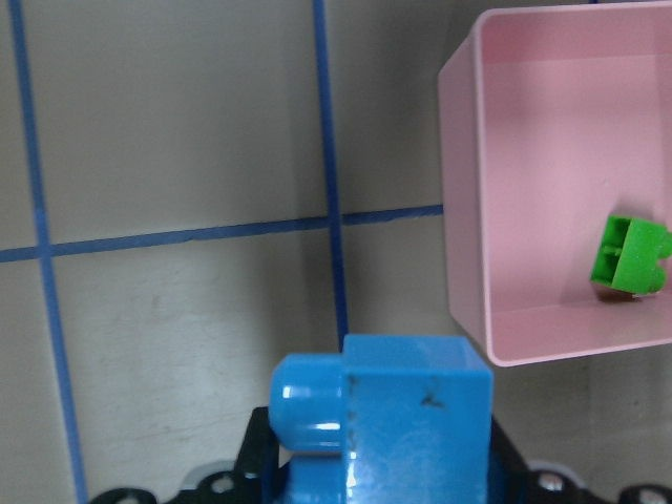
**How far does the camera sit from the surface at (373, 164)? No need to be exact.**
About 43cm.

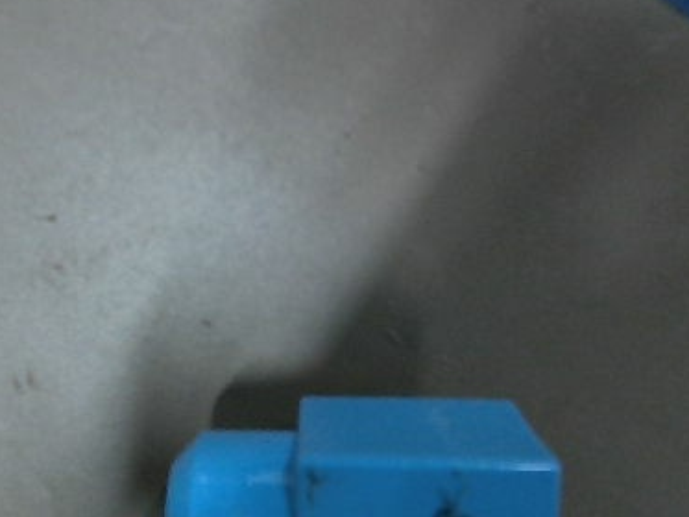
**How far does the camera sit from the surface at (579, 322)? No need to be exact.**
About 17cm.

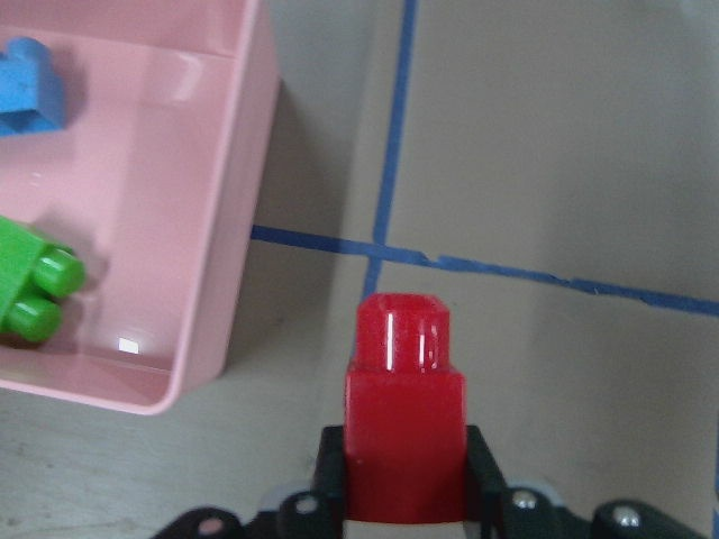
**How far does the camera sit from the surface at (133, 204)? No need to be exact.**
About 35cm.

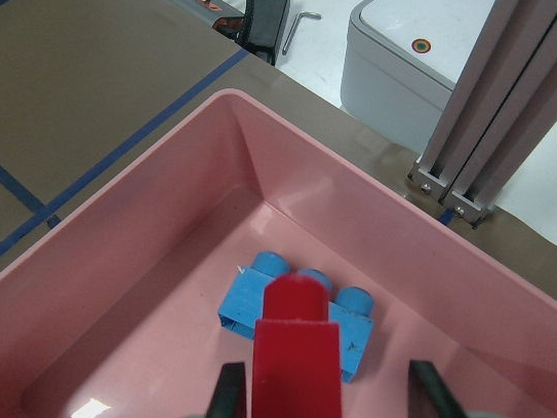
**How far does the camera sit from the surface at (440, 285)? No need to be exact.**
About 30cm.

